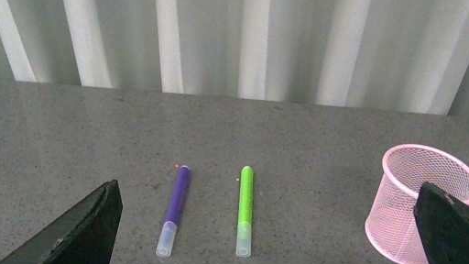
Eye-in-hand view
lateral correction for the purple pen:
left
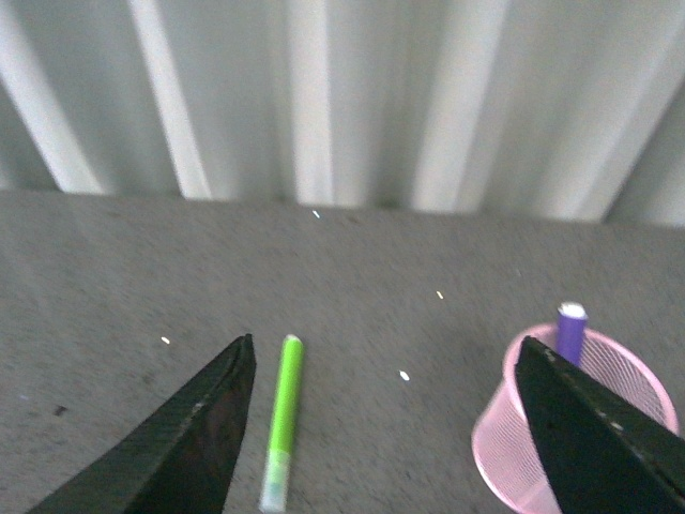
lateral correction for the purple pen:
right
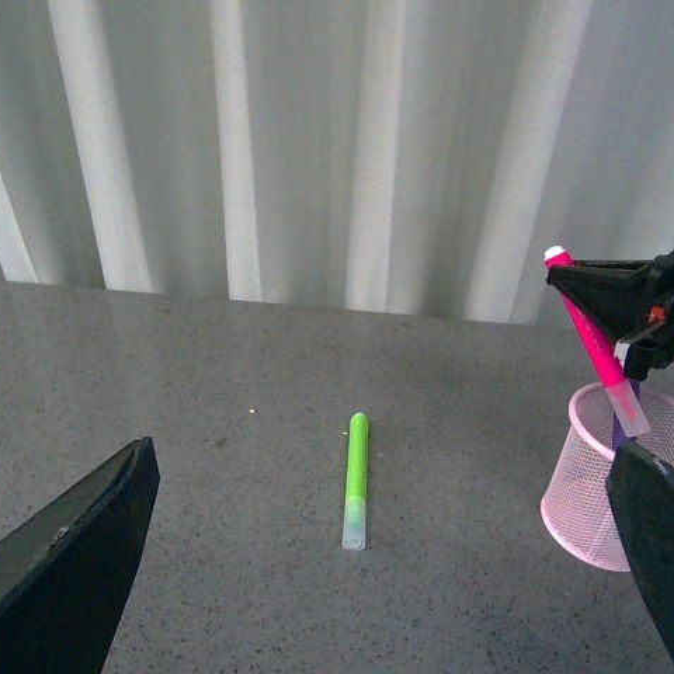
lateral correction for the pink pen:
right
